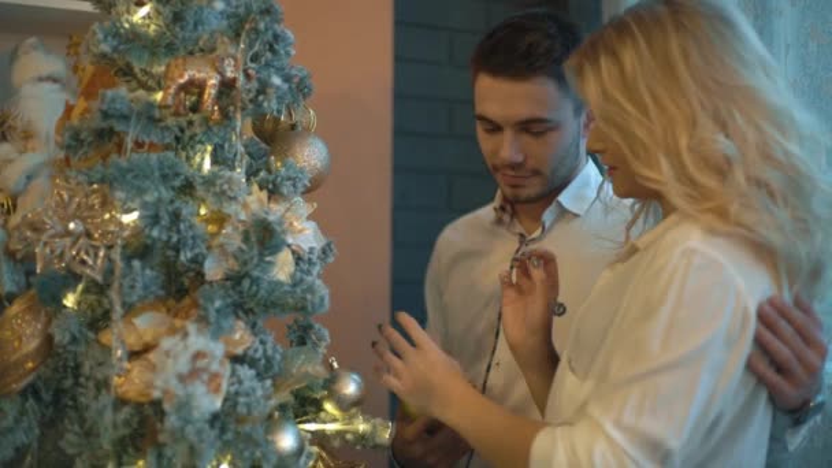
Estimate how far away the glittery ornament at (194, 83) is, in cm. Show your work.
Endpoints: (162, 87), (236, 87)
Actual size ≈ 8.0 cm
Apparent size = 236 - 162 = 74 px
Focal length ≈ 830 px
Depth = focal length · actual size / apparent size = 830 · 8.0 / 74 = 89.7 cm
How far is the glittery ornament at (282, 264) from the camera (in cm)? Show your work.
Endpoints: (287, 246), (281, 281)
Actual size ≈ 3.8 cm
Apparent size = √((287 - 281)² + (281 - 246)²) = 36 px
Depth = focal length · actual size / apparent size = 830 · 3.8 / 36 = 87.6 cm
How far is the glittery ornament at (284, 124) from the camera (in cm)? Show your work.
Endpoints: (254, 134), (316, 115)
Actual size ≈ 9.0 cm
Apparent size = √((316 - 254)² + (134 - 115)²) = 65 px
Depth = focal length · actual size / apparent size = 830 · 9.0 / 65 = 114.9 cm
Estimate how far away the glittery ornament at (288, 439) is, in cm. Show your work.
Endpoints: (275, 419), (298, 465)
Actual size ≈ 5.5 cm
Apparent size = √((298 - 275)² + (465 - 419)²) = 51 px
Depth = focal length · actual size / apparent size = 830 · 5.5 / 51 = 89.5 cm
